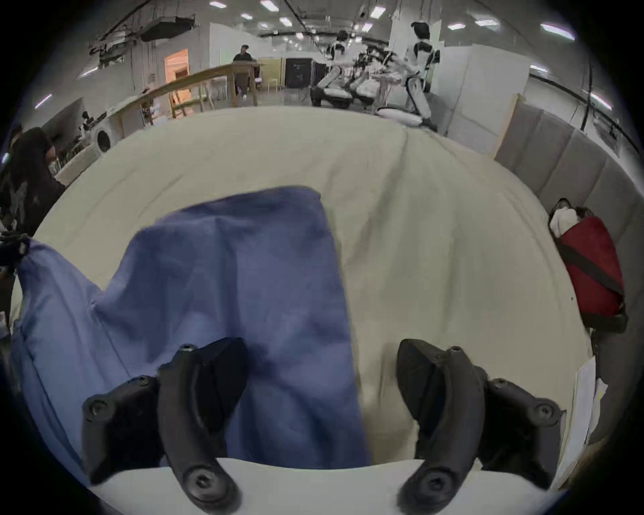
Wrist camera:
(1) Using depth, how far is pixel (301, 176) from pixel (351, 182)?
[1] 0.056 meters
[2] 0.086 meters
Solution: [1]
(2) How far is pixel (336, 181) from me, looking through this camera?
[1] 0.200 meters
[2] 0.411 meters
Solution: [1]
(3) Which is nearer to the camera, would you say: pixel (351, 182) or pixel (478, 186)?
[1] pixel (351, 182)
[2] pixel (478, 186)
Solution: [1]
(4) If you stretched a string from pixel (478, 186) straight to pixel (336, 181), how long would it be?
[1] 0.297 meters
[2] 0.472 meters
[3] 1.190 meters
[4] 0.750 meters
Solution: [1]
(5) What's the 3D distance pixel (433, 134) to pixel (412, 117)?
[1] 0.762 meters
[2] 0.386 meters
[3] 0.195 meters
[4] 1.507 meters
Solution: [4]
